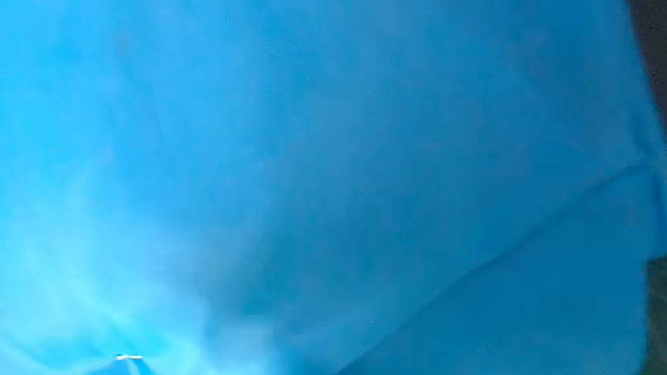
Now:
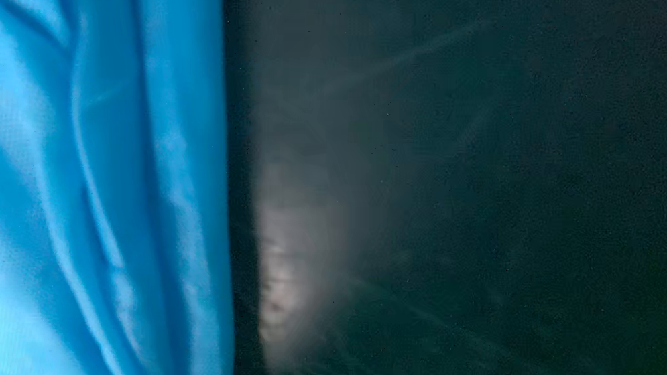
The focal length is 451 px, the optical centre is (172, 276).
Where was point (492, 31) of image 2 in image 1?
out of view
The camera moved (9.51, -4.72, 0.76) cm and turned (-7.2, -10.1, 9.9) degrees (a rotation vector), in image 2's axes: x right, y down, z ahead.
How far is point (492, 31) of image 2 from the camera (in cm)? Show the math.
Same point in image 1: out of view, so can't triangulate
Depth by eye ≈ 4.6 cm
